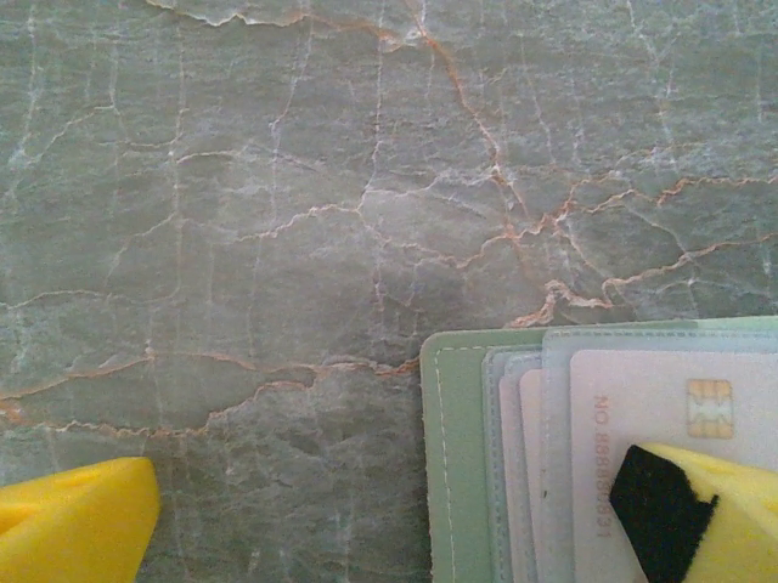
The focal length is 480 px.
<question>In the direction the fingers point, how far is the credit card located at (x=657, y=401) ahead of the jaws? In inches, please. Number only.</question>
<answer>0.3</answer>
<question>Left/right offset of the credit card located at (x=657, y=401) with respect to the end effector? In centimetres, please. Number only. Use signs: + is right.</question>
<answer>5.3</answer>
